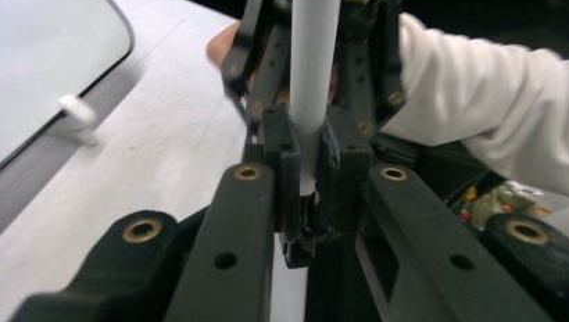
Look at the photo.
Q1. Which is further off, pixel (289, 114) or pixel (561, 242)? Answer in a sentence.
A1. Ranking pixel (289, 114) and pixel (561, 242) by depth, the farther comes out as pixel (289, 114).

Q2. Give me the depth of pixel (189, 99). Answer in a sentence.
A2. The distance between the lens and pixel (189, 99) is 30 cm.

Q3. What's the camera depth reading for the barrel at (312, 75)? Answer in a sentence.
A3. The range from the camera to the barrel at (312, 75) is 9 cm.

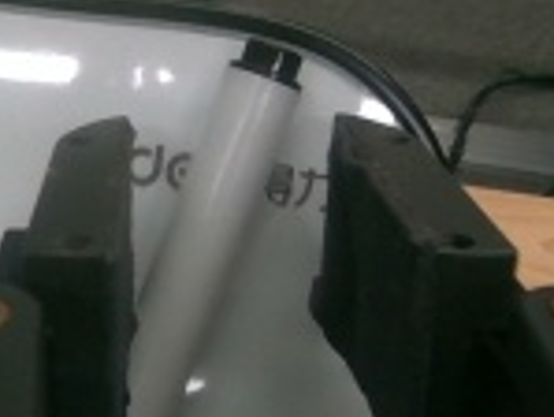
Q4. Which is further off, pixel (470, 16) or the white-barrelled marker at (210, 232)? Answer in a sentence.
A4. Ranking pixel (470, 16) and the white-barrelled marker at (210, 232) by depth, the farther comes out as pixel (470, 16).

Q5. Give me the depth of pixel (384, 191). Answer in a sentence.
A5. The distance between the lens and pixel (384, 191) is 8 cm.

Q6. What's the camera depth reading for pixel (250, 128)? Answer in a sentence.
A6. The range from the camera to pixel (250, 128) is 11 cm.

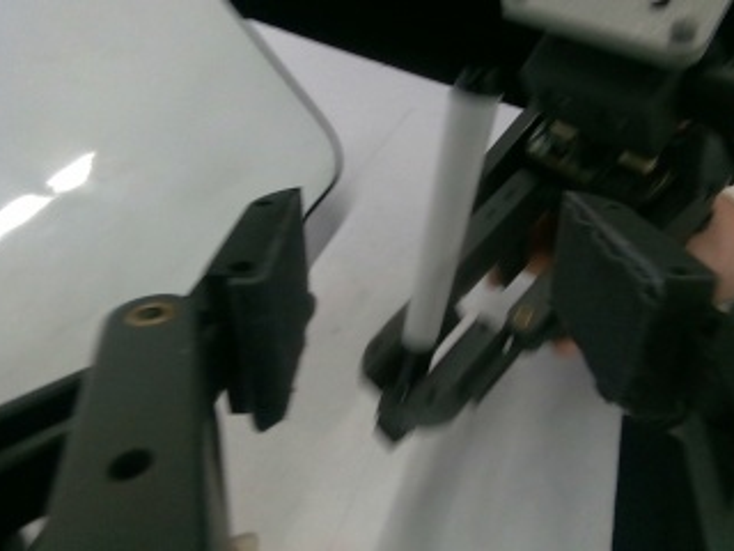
Q7. Which is further off, pixel (271, 249) or pixel (17, 262)? Answer in a sentence.
A7. Ranking pixel (271, 249) and pixel (17, 262) by depth, the farther comes out as pixel (17, 262).

Q8. Give me the depth of pixel (51, 260). Answer in a sentence.
A8. The distance between the lens and pixel (51, 260) is 19 cm.

Q9. What's the camera depth reading for pixel (453, 510)? Answer in a sentence.
A9. The range from the camera to pixel (453, 510) is 21 cm.

